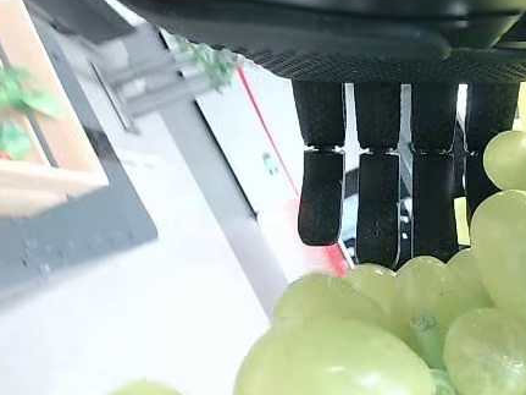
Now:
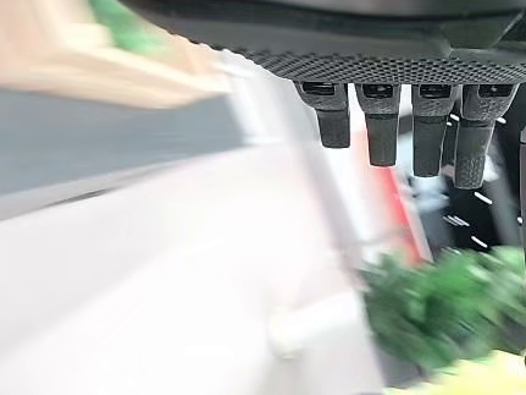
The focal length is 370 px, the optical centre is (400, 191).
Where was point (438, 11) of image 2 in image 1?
on the gripper
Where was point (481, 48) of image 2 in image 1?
on the gripper
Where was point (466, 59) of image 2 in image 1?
on the gripper
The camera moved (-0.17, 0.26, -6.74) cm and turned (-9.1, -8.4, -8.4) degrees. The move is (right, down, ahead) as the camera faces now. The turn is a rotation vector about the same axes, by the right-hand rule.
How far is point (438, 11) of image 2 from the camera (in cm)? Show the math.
Same point in image 1: it moves with the camera, so can't triangulate
Depth ≈ 5.1 cm
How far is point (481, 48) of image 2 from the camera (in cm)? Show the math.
Same point in image 1: it moves with the camera, so can't triangulate
Depth ≈ 6.0 cm
